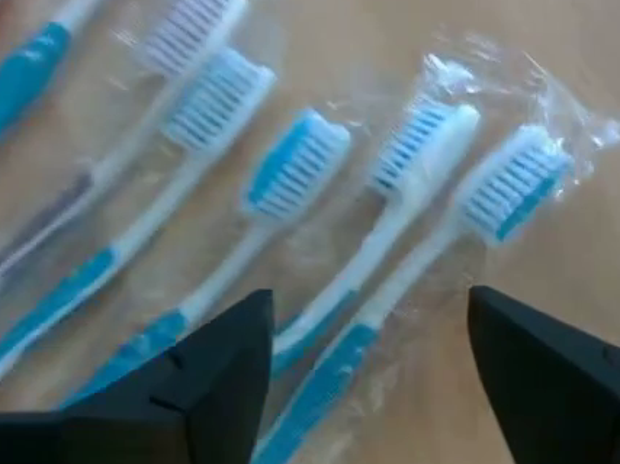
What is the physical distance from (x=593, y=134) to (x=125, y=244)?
12.7 centimetres

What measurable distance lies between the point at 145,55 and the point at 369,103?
2.59 inches

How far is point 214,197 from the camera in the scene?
131 millimetres

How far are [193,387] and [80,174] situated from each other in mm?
97

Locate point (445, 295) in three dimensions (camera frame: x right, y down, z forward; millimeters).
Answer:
(35, 16, 119)

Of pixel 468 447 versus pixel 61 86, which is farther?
pixel 61 86

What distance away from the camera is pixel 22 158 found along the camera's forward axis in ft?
0.465

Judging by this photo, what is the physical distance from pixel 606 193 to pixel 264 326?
0.297 feet

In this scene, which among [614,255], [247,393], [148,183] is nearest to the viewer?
[247,393]

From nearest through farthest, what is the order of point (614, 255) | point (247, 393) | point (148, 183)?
point (247, 393) → point (614, 255) → point (148, 183)

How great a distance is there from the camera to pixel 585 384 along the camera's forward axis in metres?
0.065

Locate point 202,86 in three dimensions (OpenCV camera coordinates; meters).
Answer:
(-0.030, -0.041, 0.132)

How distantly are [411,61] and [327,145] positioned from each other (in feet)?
0.106

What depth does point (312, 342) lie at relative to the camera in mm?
122

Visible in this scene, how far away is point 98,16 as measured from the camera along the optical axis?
5.55 inches

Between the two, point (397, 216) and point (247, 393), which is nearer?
point (247, 393)

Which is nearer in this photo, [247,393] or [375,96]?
[247,393]

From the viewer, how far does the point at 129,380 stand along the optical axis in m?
0.065

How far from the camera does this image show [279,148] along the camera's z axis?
12.5 centimetres

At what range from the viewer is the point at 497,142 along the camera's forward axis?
11.9 cm

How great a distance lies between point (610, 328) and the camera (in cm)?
11.1

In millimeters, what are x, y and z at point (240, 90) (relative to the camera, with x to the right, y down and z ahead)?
(-19, -39, 130)
